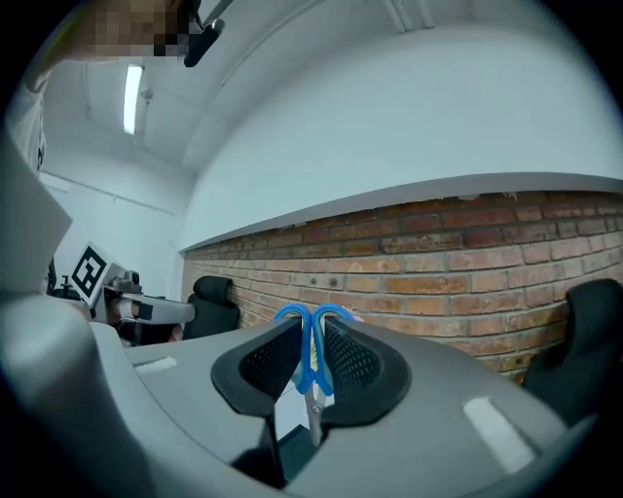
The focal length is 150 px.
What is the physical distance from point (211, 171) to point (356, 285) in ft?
6.62

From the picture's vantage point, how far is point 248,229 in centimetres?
69.7

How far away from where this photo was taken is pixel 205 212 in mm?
1199

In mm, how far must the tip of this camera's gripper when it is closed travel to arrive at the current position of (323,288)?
419

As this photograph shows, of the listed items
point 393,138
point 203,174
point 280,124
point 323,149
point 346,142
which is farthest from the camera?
point 203,174

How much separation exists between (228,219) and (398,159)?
87.5 centimetres

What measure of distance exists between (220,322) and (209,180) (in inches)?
60.97

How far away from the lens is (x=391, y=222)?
42.0 centimetres

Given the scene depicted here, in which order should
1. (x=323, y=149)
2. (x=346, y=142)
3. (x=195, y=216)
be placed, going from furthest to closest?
(x=195, y=216) → (x=323, y=149) → (x=346, y=142)

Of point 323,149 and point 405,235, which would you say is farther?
point 323,149

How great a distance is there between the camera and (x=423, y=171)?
10.50 inches

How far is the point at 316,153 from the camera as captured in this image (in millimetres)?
477

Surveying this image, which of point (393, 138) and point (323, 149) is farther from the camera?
point (323, 149)

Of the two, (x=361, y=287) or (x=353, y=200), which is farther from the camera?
(x=361, y=287)

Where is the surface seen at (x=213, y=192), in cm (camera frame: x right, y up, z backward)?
(-92.8, 50.6, -117.8)

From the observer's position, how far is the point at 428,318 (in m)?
0.31

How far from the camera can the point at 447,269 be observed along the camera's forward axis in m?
0.31

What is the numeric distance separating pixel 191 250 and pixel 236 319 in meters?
1.89

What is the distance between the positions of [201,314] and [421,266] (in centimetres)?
121.0

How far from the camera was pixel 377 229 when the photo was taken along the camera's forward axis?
44.3 centimetres

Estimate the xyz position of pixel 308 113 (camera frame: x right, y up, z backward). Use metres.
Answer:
(-0.025, 0.657, -0.581)

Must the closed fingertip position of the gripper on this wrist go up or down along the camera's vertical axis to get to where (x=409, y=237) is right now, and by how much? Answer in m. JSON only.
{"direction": "up", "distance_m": 0.077}

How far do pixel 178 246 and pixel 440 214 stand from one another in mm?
3385

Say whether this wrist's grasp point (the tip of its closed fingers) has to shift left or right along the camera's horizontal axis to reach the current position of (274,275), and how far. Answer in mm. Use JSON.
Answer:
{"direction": "left", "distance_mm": 171}

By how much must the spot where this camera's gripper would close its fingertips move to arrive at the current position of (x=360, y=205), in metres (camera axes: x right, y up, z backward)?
(0.146, 0.171, -0.304)

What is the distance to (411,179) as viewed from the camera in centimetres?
28.2

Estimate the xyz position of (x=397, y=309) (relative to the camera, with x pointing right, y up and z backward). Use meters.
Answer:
(0.238, -0.179, -0.362)
